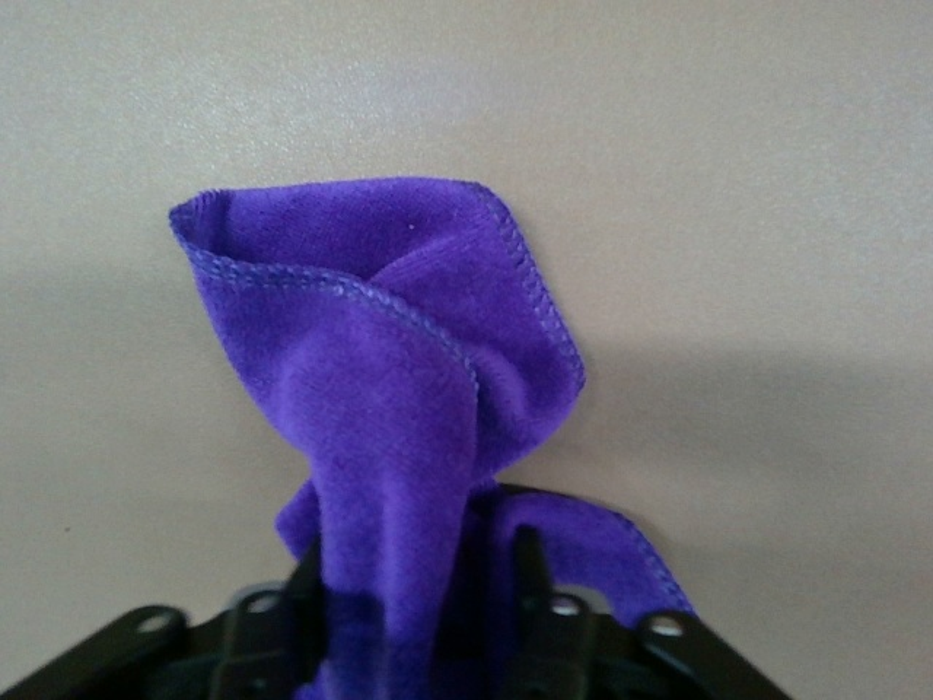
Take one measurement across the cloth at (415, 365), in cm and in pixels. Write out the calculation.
Real size ≈ 12.4 cm
Opposite edges: (365, 181), (499, 669)
Size in pixels = √((499 − 365)² + (669 − 181)²) = 506 px
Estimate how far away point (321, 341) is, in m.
0.127
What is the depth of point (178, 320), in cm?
16.5
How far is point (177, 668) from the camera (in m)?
0.104
